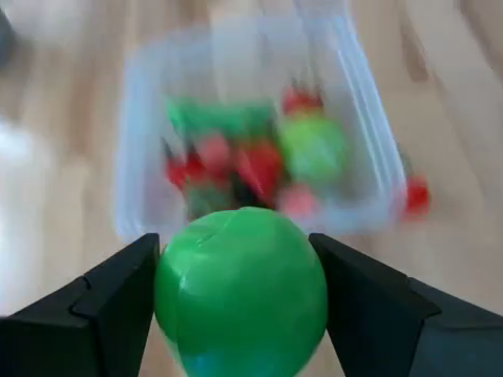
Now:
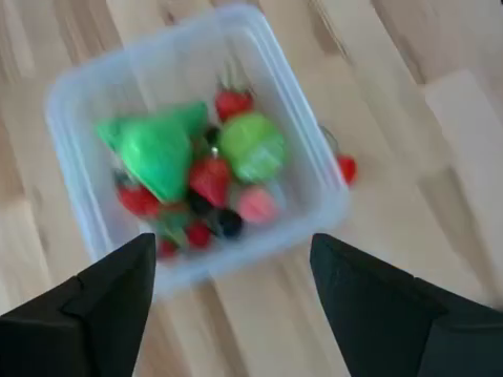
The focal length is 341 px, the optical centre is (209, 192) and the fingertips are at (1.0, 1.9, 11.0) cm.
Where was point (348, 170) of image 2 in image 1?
[418, 197]
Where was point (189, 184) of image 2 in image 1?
[235, 165]
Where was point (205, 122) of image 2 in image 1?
[270, 120]
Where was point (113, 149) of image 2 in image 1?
[174, 127]
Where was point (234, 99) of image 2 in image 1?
[301, 94]
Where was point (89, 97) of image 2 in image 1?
[168, 75]
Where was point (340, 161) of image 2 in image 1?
[411, 185]
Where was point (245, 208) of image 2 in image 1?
[288, 204]
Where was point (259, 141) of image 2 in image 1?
[320, 139]
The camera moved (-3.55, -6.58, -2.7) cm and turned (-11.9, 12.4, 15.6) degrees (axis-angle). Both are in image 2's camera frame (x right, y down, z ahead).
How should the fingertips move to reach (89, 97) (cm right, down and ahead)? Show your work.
Same point in image 1: (168, 75)
Lens distortion: small
Without the rotation = (168, 75) rotated by (11.9, -12.4, -15.6) degrees = (35, 8)
Parallax in y = 8 - 97 = -89 px
Pixels from centre = 8 - 192 = -184 px
Depth = (focal length × move down - pixels from centre × move ahead) / parallax = (341 × (-6.58) - (-184) × (-2.7)) / (-89) = (-2243.78 - 496.8) / (-89) = -2740.58 / (-89) = 30.8 cm
Right of the camera = (x - centre x) × depth / focal length = (89 - 209) × 30.8 / 341 = -10.8 cm
Down from the camera = (y - centre y) × depth / focal length = (97 - 192) × 30.8 / 341 = -8.6 cm
From the fingertips = (right, down, depth) - fingertips = (-10.8, -8.6, 30.8) - (1.0, 1.9, 11.0) = (-11.8, -10.5, 19.8) cm
If I closed now, would that point be between the fingertips? no
